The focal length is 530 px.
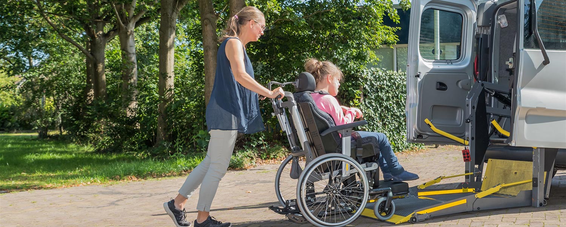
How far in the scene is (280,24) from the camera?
11.0m

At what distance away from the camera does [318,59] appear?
420 inches

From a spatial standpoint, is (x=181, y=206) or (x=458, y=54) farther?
(x=458, y=54)

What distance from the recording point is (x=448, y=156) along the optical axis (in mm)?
10797

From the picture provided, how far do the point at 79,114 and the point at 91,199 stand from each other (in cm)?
1469

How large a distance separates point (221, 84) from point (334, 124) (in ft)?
3.40

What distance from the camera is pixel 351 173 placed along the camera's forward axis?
450cm

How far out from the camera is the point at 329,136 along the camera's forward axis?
4570 millimetres

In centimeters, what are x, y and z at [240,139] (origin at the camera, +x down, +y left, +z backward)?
(55, 90, -1117)

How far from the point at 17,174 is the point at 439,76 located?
28.4 ft

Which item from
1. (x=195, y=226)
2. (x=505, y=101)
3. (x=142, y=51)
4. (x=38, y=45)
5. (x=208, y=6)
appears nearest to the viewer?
(x=195, y=226)

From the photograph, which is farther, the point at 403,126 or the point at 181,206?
the point at 403,126

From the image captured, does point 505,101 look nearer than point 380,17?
Yes

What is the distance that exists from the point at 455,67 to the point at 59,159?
1094 cm

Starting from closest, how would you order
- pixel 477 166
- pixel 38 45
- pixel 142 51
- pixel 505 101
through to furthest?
pixel 505 101, pixel 477 166, pixel 38 45, pixel 142 51

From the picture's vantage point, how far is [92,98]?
20.0m

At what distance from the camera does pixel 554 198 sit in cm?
569

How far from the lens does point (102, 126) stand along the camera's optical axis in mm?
16453

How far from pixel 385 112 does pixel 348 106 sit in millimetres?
1212

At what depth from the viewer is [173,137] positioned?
499 inches

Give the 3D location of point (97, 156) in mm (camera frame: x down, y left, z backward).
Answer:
(1150, 4925, -14016)

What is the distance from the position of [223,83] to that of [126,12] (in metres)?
14.5

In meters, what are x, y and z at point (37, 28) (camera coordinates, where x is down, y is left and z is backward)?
(-2.93, 8.48, -18.19)
